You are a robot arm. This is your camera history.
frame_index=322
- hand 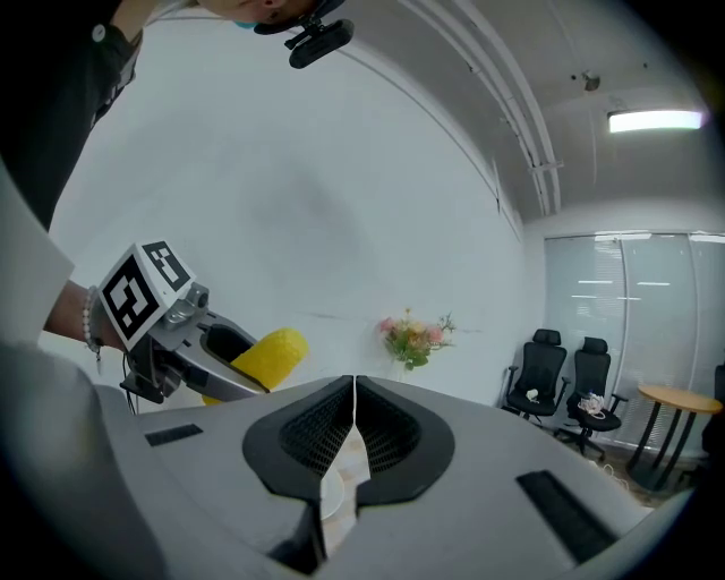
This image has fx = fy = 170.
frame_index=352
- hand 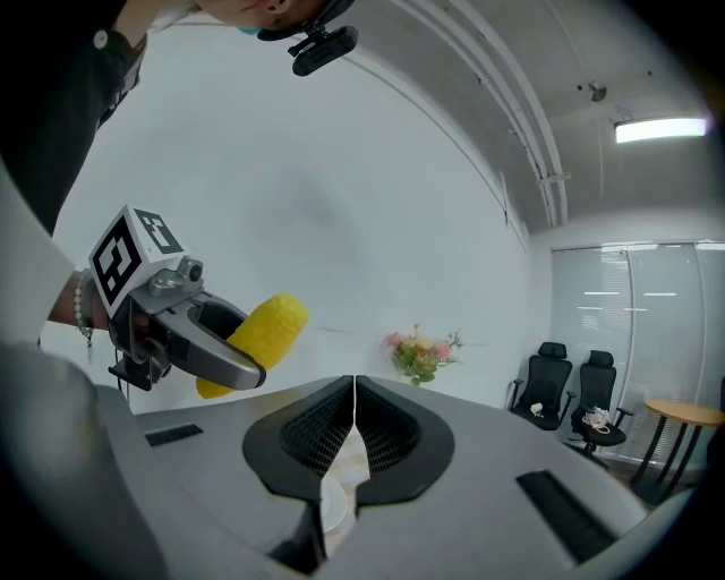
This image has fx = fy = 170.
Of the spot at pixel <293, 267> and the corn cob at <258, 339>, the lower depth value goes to the corn cob at <258, 339>.
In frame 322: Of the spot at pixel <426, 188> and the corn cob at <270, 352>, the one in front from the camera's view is the corn cob at <270, 352>.
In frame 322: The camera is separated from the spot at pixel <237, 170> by 0.27 m.
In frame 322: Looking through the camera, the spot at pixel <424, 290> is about 0.59 m away.
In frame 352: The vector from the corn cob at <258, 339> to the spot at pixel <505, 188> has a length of 2.03 m.
